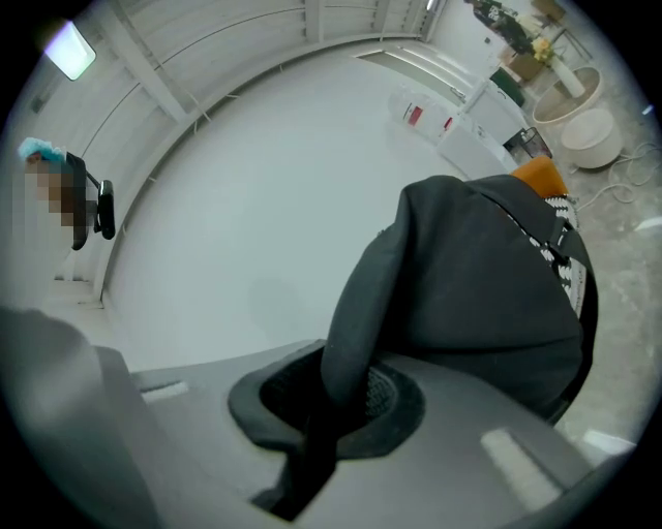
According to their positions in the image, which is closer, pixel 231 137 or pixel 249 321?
pixel 249 321

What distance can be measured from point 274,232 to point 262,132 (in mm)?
928

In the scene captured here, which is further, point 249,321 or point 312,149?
point 312,149

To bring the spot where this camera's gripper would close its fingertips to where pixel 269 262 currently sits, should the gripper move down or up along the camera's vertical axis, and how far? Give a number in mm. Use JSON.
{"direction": "up", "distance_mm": 59}

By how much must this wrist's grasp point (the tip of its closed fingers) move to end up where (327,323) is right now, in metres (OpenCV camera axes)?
(-0.011, 0.284, 0.738)

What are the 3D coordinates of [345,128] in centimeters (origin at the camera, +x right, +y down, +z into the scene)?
(12.2, -107.8, 101.0)

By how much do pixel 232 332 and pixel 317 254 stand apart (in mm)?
714

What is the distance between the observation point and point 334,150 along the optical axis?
98.2cm

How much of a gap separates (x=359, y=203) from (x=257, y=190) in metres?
0.683

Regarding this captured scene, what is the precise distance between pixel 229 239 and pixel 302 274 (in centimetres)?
53.8

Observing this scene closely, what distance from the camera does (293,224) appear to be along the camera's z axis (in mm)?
912

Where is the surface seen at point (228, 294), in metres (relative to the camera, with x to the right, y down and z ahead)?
(-0.632, 0.191, 0.855)

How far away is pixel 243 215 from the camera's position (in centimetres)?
91.5

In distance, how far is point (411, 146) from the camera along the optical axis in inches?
39.36

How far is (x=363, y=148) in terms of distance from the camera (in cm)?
98.8

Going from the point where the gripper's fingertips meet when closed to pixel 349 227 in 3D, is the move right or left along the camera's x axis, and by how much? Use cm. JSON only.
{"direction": "right", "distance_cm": 11.7}

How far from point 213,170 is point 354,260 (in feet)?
4.212

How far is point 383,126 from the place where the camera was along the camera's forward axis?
1.021m

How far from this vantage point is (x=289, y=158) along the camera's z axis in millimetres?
969

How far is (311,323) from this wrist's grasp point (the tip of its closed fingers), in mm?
797

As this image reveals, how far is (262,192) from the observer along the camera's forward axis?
3.068 ft

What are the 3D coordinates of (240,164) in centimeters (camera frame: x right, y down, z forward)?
(-67.6, -74.6, 96.2)

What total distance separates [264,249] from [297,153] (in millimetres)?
733

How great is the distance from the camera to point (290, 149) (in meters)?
0.980
